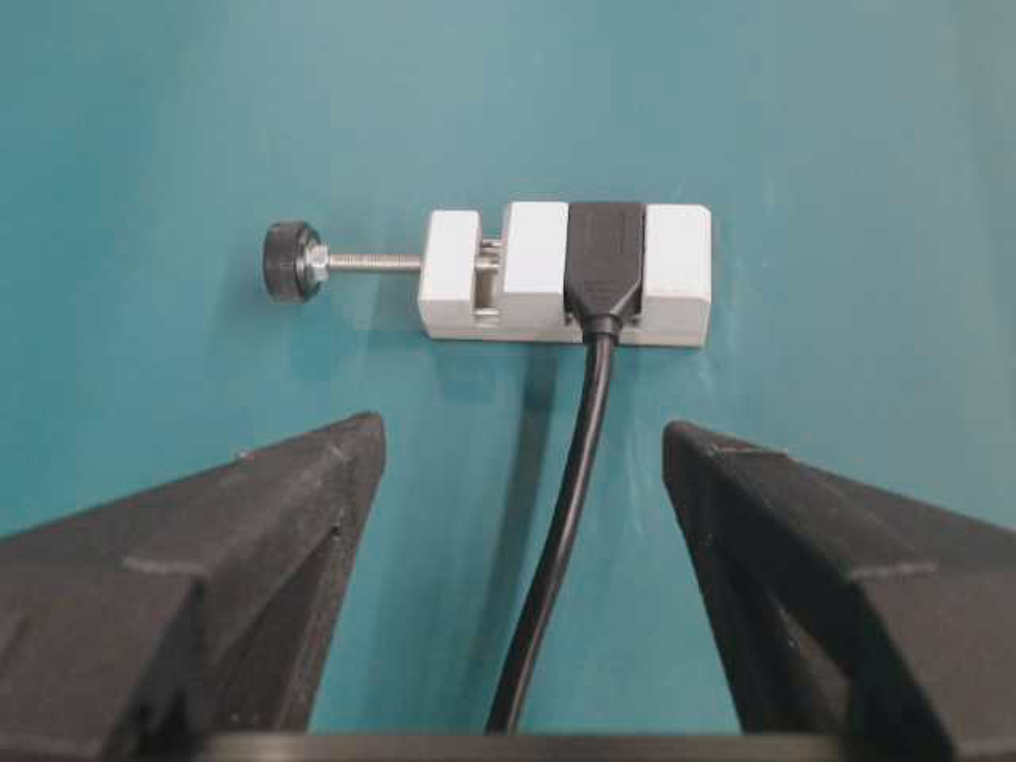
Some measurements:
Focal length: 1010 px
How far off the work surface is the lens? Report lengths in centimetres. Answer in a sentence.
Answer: The camera is at 21cm.
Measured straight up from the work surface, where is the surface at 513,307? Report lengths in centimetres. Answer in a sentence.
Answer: It's 2cm up.
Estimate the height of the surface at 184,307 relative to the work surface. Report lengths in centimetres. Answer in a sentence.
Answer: Its height is 0cm.
